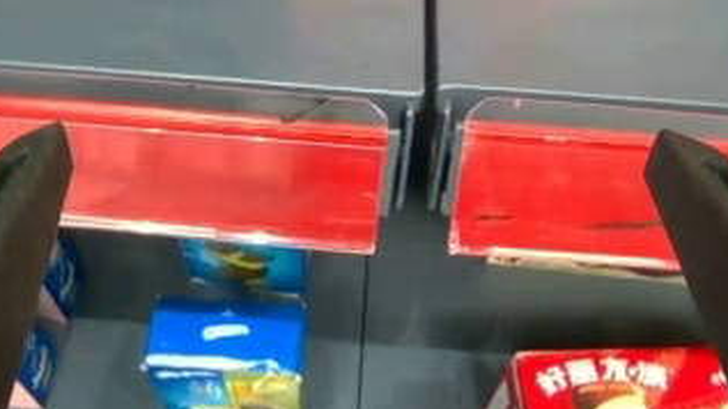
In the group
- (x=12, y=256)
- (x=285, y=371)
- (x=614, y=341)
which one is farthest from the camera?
(x=614, y=341)

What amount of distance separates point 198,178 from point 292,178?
0.028 metres

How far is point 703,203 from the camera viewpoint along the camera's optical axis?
4.41 inches

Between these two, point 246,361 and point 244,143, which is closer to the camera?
point 244,143

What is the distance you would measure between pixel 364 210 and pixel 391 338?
39.7 cm

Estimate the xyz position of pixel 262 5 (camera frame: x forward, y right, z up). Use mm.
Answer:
(224, -31, 61)

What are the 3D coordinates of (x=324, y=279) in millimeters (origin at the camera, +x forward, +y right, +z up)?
(624, -34, -61)

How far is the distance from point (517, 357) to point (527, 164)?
30.8 cm

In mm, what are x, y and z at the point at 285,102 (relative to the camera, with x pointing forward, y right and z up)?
(209, -22, 29)

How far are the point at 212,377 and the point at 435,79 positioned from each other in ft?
1.049

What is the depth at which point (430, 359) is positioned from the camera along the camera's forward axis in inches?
23.59

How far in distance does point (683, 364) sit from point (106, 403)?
0.410 meters

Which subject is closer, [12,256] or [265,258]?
[12,256]

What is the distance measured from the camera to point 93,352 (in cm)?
58.3

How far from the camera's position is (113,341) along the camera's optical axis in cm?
58.7

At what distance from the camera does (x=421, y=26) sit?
0.223 meters

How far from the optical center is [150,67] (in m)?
0.209

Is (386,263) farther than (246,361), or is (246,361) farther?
(386,263)

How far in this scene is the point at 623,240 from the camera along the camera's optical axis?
22.3 centimetres

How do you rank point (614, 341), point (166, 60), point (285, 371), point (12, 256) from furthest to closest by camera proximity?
point (614, 341)
point (285, 371)
point (166, 60)
point (12, 256)

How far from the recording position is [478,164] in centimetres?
21.2

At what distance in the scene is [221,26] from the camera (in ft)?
0.720

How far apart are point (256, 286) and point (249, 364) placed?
0.113 metres
